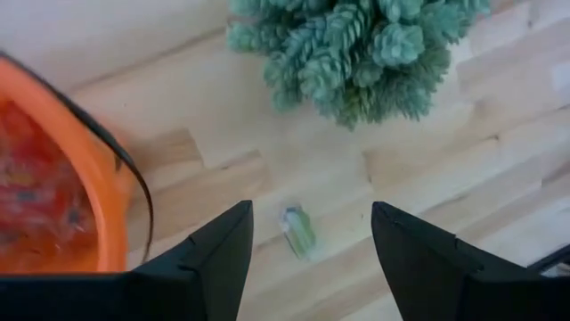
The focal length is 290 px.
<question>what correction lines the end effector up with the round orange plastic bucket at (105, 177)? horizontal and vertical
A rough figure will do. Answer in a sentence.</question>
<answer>To face the round orange plastic bucket head-on, the hand should translate 9 cm left and 1 cm up.</answer>
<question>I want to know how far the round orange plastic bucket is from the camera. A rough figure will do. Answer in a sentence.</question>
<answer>The distance between the lens and the round orange plastic bucket is 12 cm.</answer>
